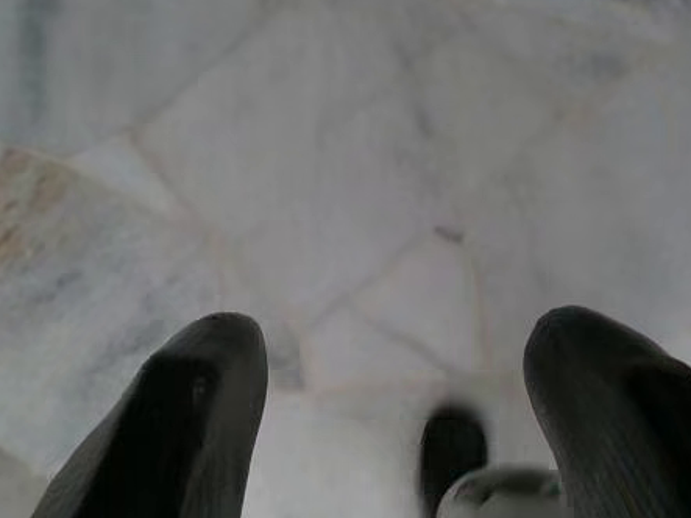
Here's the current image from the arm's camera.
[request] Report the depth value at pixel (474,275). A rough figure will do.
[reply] 0.69 m
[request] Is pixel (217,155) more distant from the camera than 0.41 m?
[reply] yep
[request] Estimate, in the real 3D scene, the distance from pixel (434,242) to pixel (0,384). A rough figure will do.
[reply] 0.53 m
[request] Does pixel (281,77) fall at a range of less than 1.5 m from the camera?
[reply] yep
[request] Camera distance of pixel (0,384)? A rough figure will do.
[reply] 0.74 m
